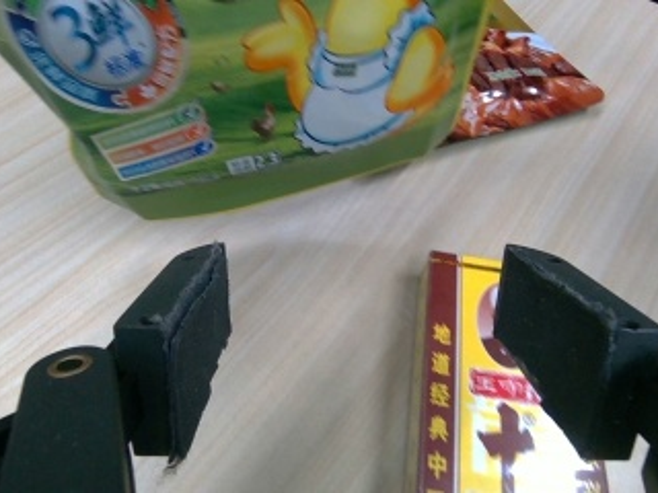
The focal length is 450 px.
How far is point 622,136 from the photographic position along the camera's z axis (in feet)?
0.828

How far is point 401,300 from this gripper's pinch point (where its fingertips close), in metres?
0.084

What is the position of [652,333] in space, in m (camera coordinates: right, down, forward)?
(0.050, 0.014, 0.069)

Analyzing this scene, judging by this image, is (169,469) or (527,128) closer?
(169,469)

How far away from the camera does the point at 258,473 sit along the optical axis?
0.155 metres

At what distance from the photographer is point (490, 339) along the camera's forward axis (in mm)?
158

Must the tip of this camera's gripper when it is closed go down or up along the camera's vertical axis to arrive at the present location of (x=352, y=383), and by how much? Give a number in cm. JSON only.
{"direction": "down", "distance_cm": 4.7}

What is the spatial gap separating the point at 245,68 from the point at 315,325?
102 mm

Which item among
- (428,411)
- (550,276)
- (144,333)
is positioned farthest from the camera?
(428,411)

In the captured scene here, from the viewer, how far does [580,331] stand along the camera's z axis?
7.7 centimetres

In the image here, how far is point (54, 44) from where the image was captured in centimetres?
11.6

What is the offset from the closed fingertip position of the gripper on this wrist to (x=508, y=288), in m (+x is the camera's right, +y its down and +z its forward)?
(0.030, 0.003, -0.014)

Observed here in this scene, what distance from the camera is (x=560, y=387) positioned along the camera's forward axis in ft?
0.271

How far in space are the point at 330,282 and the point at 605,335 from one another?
0.430 feet

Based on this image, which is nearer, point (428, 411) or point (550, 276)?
point (550, 276)

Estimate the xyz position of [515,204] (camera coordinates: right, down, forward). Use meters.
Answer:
(0.093, -0.021, 0.223)

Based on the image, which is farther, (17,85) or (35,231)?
(17,85)

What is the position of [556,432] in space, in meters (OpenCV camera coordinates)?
(0.072, 0.059, 0.142)

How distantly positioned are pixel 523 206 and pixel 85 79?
195 millimetres

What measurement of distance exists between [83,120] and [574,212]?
217 millimetres

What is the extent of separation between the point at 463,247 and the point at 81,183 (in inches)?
7.35

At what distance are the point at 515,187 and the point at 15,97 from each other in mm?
276

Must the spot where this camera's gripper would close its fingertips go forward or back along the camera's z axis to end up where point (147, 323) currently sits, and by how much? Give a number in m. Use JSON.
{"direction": "back", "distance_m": 0.047}

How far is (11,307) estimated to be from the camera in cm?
18.1

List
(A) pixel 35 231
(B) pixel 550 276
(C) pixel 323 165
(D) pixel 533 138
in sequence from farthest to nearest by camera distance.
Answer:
(D) pixel 533 138 > (A) pixel 35 231 > (C) pixel 323 165 > (B) pixel 550 276

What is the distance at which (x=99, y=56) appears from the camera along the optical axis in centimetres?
12.1

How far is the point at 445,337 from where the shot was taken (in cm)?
15.8
